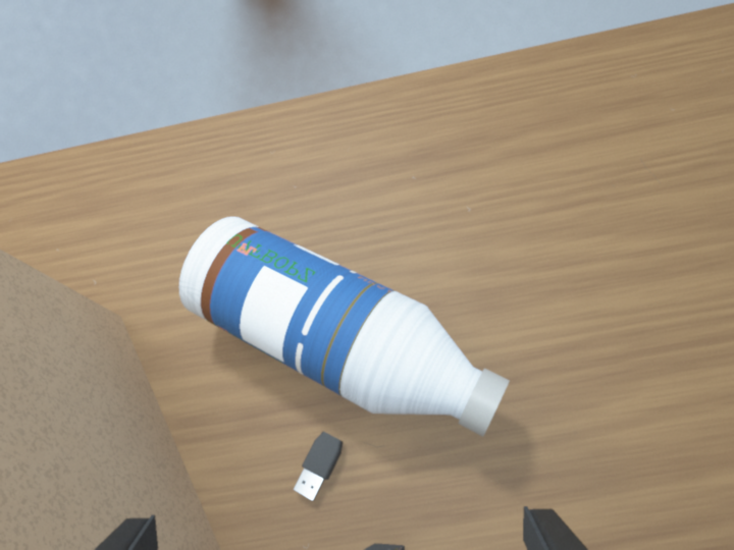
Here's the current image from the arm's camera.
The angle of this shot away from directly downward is 24°.
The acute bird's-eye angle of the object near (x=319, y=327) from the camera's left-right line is 29°.
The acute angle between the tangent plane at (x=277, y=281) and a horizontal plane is 3°.
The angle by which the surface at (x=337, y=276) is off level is 40°.
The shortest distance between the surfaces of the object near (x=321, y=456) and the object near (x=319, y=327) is 0.9 inches.
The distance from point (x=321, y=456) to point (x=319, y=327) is 3.0 inches.
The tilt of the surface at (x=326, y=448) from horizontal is 3°.
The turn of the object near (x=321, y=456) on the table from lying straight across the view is 63°.
